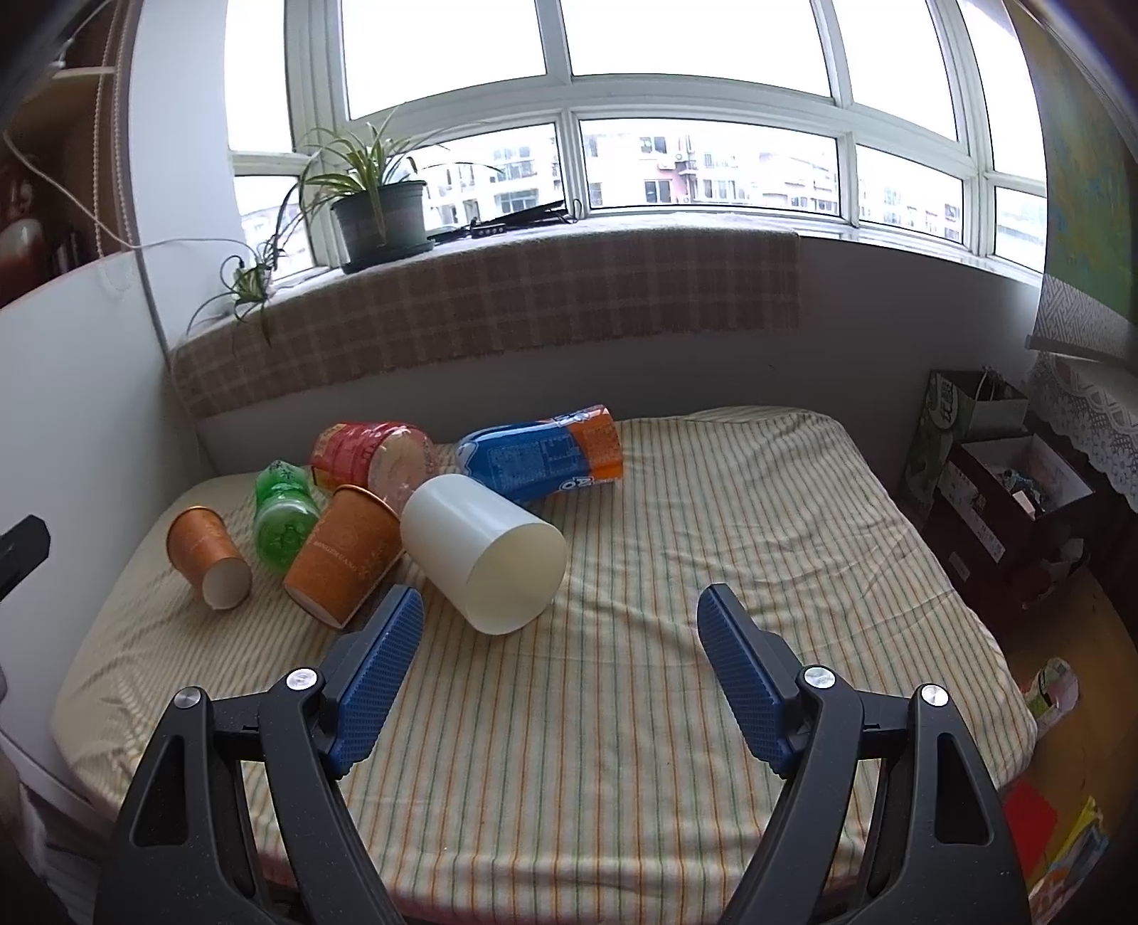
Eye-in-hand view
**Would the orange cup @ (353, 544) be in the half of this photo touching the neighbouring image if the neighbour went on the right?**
no

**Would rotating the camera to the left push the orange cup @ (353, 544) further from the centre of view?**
no

